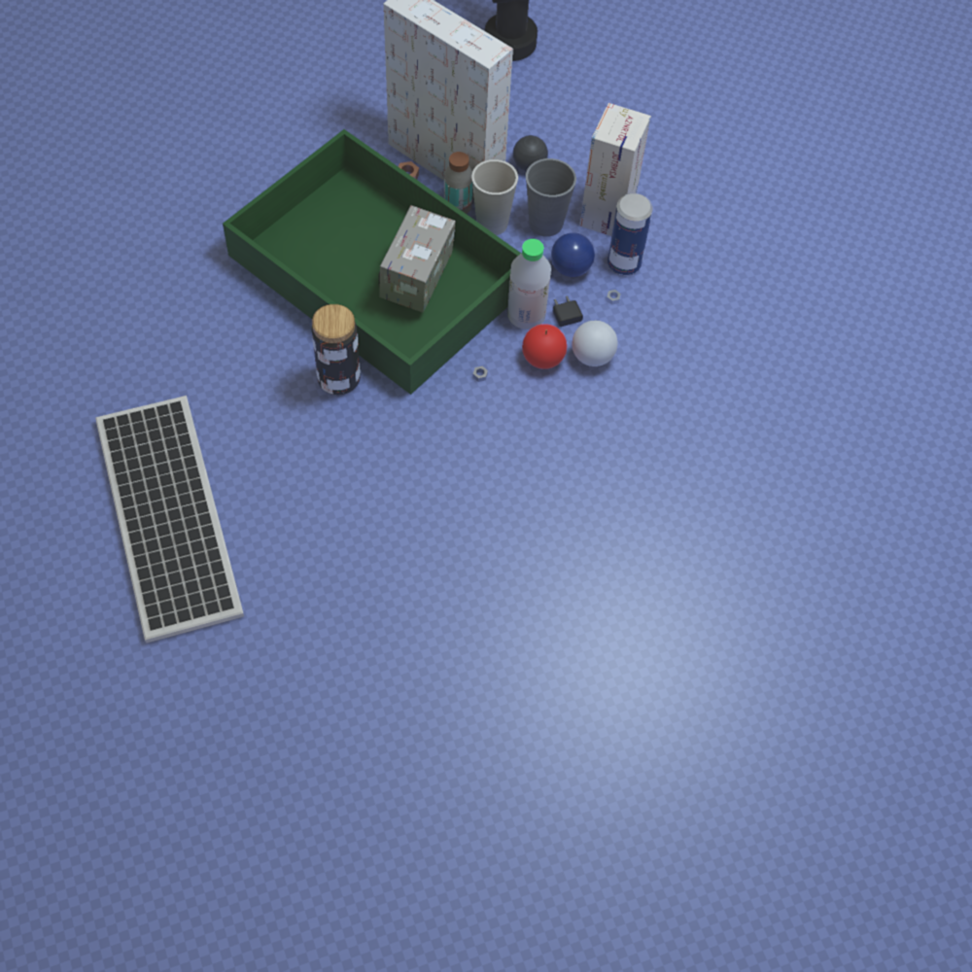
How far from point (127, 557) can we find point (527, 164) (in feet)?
2.905

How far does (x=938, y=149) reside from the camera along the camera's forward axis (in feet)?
7.690

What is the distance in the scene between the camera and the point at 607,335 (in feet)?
6.739

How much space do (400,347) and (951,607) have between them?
859 mm

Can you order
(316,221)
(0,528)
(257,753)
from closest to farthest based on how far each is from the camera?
(257,753), (0,528), (316,221)

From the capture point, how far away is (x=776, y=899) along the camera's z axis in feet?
5.636

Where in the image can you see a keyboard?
(168, 519)

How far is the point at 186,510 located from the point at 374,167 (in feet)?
2.116

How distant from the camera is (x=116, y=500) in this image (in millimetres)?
1946

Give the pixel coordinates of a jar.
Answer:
(335, 349)

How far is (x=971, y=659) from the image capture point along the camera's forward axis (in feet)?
6.185

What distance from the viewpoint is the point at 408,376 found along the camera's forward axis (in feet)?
6.657

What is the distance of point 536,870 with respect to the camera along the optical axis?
1.726 meters

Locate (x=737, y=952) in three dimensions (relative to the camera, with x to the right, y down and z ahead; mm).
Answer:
(298, 552, 1685)

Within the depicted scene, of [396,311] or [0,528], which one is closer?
[0,528]

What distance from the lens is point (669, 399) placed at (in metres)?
2.077

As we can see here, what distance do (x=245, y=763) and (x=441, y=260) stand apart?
79.4 cm

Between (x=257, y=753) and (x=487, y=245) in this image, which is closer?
(x=257, y=753)

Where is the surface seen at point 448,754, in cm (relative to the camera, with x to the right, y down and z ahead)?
(-4.7, 33.9, 179.5)
